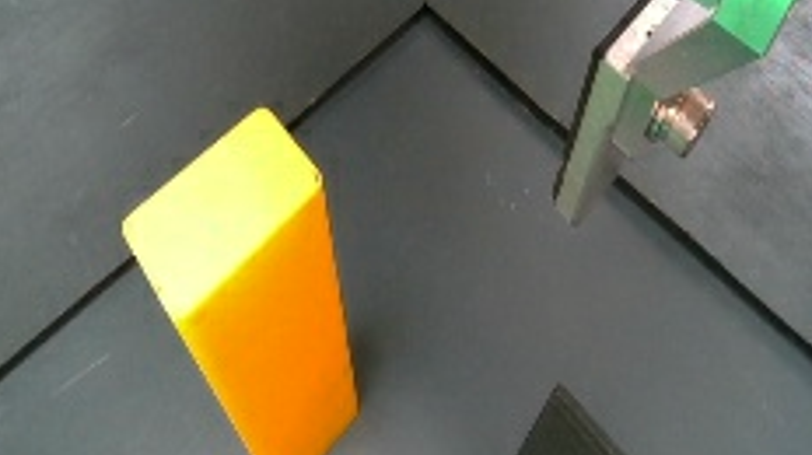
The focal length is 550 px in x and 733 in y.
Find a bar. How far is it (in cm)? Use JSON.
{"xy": [257, 288], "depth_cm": 15.8}
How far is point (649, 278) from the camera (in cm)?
31.5
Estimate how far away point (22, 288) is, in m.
0.284
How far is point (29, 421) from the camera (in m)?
0.276
